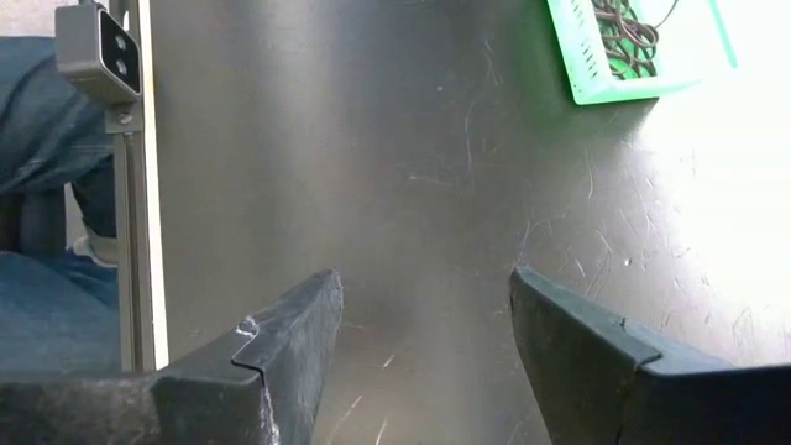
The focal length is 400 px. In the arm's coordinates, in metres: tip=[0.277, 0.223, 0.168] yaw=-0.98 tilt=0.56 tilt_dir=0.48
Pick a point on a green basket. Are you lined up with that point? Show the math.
Green basket: at (693, 57)
Spot straight below the gripper: (393, 298)
Gap right in the image: about 0.237 m
Gap up in the image: about 0.188 m
Image right, in the arm's axes = (cos(yaw), sin(yaw)) = (cos(-0.98), sin(-0.98)) = (0.557, -0.830)
Image up, in the arm's axes = (-sin(yaw), cos(yaw)) = (0.830, 0.557)
Move = gap right * image right + gap up * image up = 0.237 * (0.557, -0.830) + 0.188 * (0.830, 0.557) = (0.288, -0.092) m
New position = tip + move = (0.277, 0.223) + (0.288, -0.092) = (0.565, 0.131) m
Length of the move = sqrt(0.288^2 + (-0.092)^2) = 0.302 m
Lined up (within 0.02 m)? 0.302 >= 0.02, so no
